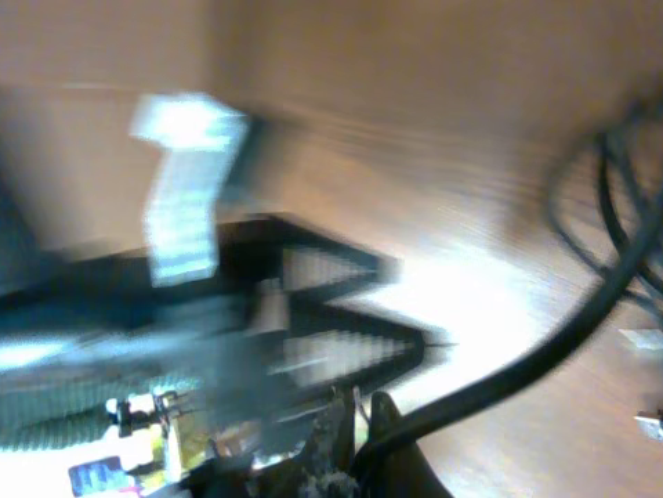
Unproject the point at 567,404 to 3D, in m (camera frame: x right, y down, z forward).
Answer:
(0.120, 0.079, 0.217)

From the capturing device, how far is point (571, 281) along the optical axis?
0.670ft

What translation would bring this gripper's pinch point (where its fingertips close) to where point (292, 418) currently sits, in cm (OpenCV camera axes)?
(-2.2, 2.8, 7.4)

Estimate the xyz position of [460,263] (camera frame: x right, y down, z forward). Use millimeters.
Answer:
(80, 9, 270)

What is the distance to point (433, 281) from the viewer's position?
11.66 inches

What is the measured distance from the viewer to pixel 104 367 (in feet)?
0.587

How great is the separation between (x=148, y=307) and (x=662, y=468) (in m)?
0.221

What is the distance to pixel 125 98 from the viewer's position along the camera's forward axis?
2.551 ft

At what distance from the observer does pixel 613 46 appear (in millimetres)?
171

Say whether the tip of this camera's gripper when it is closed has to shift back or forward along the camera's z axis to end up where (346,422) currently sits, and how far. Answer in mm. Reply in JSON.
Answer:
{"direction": "back", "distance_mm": 19}

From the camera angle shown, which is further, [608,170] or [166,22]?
[166,22]

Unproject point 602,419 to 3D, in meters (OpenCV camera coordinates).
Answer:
(0.128, 0.081, 0.201)

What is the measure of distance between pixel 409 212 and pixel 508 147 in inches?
3.71

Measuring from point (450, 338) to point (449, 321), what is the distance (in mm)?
11

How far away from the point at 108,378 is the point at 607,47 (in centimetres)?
23.9

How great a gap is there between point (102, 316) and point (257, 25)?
0.410 meters

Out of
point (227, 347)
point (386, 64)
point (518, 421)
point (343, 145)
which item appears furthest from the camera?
point (343, 145)

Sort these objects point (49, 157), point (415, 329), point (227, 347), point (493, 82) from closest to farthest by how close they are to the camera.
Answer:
point (227, 347), point (415, 329), point (493, 82), point (49, 157)

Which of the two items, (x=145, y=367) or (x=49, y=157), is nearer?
(x=145, y=367)

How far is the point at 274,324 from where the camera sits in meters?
0.162

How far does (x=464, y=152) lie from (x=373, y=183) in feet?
0.324

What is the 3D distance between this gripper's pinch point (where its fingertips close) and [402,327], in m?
0.086

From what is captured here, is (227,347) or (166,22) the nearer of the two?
(227,347)

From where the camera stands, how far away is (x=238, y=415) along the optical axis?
0.534ft

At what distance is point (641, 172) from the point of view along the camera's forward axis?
169 mm

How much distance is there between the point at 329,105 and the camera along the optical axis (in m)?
0.381

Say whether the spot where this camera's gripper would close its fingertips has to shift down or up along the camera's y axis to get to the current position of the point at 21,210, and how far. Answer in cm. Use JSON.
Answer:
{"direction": "up", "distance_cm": 4.9}
